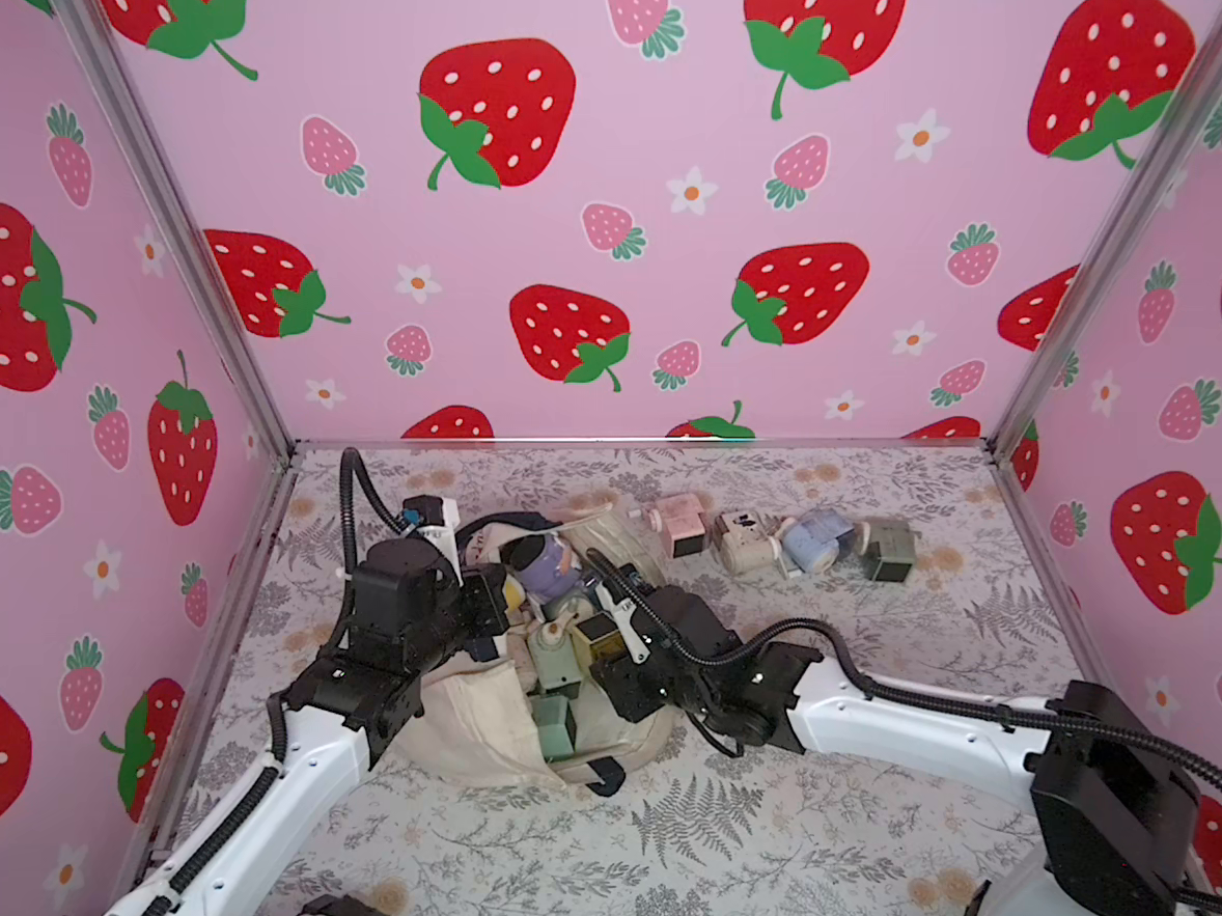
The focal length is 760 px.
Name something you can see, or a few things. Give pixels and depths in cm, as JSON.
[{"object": "pink pencil sharpener", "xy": [682, 514], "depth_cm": 107.6}]
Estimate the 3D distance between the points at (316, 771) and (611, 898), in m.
0.43
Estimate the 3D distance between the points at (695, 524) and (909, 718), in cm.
56.5
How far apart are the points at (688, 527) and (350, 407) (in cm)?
58.3
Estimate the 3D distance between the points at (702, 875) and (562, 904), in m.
0.15
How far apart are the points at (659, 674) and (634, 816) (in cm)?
24.0
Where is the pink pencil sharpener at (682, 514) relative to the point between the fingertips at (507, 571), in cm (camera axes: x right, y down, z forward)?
21.5, -6.3, 26.0
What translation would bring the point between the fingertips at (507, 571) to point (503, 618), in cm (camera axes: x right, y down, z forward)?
0.9, 3.8, -10.1
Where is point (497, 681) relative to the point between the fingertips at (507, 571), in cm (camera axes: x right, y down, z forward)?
-0.2, 10.4, -6.8
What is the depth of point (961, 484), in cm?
119.1
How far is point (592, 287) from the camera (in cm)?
105.7
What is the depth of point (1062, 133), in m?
0.89
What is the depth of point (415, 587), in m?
0.61
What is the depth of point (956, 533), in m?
1.13
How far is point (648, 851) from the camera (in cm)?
84.3
